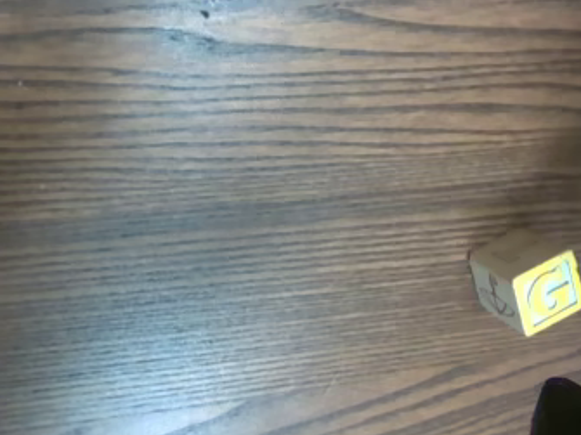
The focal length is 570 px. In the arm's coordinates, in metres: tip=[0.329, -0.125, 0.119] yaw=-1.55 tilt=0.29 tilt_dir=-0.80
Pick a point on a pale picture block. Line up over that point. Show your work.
Pale picture block: at (524, 267)
Spot straight below the gripper: (157, 212)
Error right in the picture ≈ 0.146 m
Error up in the picture ≈ -0.023 m
Picture right, in the arm's axes = (cos(yaw), sin(yaw)) = (cos(-1.55), sin(-1.55)) = (0.021, -1.000)
Picture up, in the arm's axes = (-sin(yaw), cos(yaw)) = (1.000, 0.021)
Move = error right * picture right + error up * picture up = 0.146 * (0.021, -1.000) + (-0.023) * (1.000, 0.021) = (-0.020, -0.146) m
Target = tip + move = (0.329, -0.125) + (-0.020, -0.146) = (0.309, -0.271) m
Distance to move = sqrt((-0.020)^2 + (-0.146)^2) = 0.147 m
Lined up already (within 0.02 m)? 0.147 >= 0.02, so no
